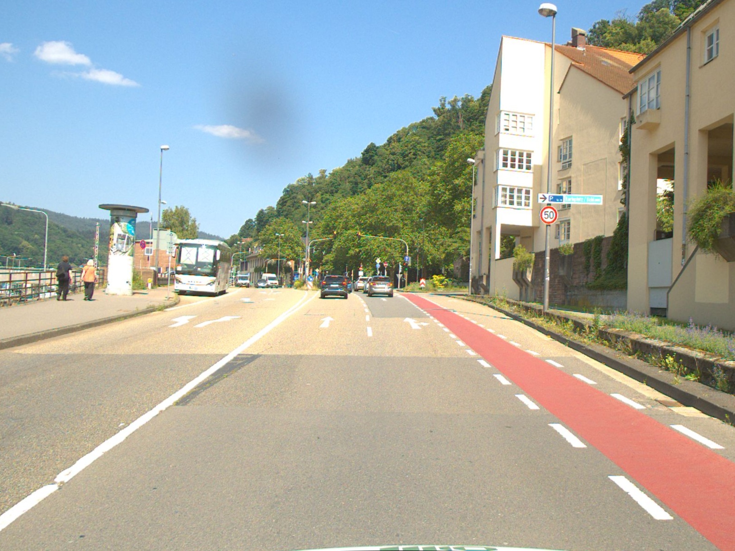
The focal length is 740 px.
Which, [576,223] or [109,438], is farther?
[576,223]

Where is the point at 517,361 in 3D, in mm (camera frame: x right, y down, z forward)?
(2703, 1470, 13209)

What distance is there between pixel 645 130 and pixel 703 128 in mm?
4369

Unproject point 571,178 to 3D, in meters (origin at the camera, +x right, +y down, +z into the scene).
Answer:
(14.00, -6.35, 50.43)

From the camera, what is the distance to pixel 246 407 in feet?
28.0

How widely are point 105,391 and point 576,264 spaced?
103ft

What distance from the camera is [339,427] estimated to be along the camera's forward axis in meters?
7.40

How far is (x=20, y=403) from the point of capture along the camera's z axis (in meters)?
9.02

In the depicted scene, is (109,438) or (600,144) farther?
(600,144)

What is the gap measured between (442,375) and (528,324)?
39.5 ft

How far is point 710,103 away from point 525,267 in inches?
906

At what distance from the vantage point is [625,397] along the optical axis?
9206 millimetres

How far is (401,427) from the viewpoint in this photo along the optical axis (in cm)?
751

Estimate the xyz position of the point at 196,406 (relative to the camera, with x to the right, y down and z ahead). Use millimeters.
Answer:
(-1979, 1443, 8701)

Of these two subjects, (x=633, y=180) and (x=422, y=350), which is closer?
(x=422, y=350)

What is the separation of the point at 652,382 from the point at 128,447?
24.1 ft

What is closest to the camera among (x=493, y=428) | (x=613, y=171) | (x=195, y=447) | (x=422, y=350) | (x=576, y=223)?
(x=195, y=447)

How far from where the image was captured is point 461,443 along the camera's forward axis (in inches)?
266

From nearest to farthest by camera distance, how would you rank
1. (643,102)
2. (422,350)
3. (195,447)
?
1. (195,447)
2. (422,350)
3. (643,102)

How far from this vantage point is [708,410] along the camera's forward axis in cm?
839

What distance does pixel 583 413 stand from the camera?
27.3ft

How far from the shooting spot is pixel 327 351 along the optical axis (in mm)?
14856

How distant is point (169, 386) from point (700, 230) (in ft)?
47.2
